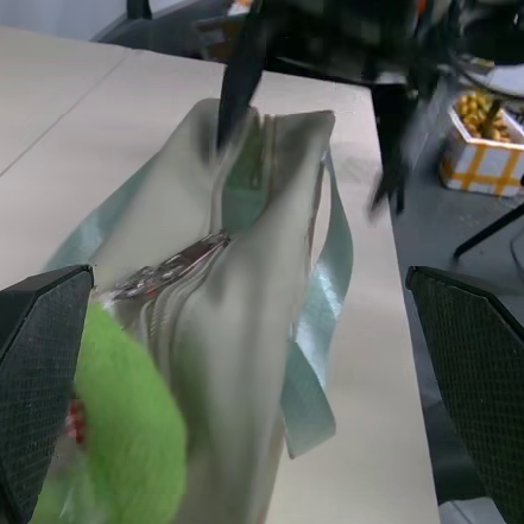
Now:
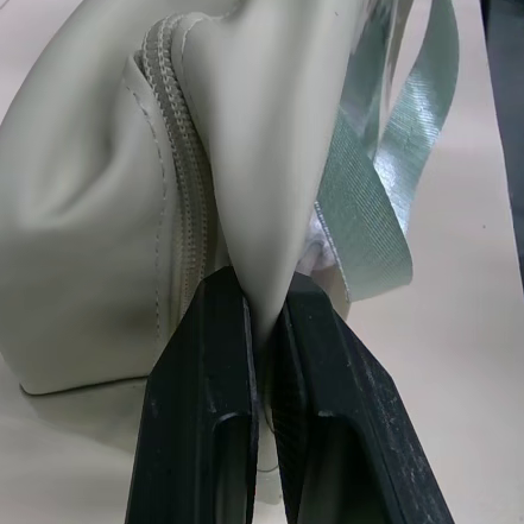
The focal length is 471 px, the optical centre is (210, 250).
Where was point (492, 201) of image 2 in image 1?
[399, 362]
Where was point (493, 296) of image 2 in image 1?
[401, 443]
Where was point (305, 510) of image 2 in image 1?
on the gripper
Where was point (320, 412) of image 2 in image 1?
on the gripper
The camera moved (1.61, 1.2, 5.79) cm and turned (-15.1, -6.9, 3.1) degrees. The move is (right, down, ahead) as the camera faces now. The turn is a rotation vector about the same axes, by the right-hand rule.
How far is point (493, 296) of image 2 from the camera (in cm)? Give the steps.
Match in image 1: (401, 443)
Lens distortion: small
With the camera's turn undone = (401, 443) rotated by (15.1, 6.9, -3.1) degrees = (462, 304)
Parallax in x = 462 - 493 = -31 px
Pixels from centre = 462 - 210 = 252 px
Depth = (focal length * move right - pixels from centre * move ahead) / parallax = (471 * 1.61 - 252 * 5.79) / (-31) = (758.31 - 1459.08) / (-31) = -700.77 / (-31) = 22.6 cm
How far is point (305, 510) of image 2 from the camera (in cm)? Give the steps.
Match in image 1: it moves with the camera, so can't triangulate
Estimated depth: about 6.8 cm
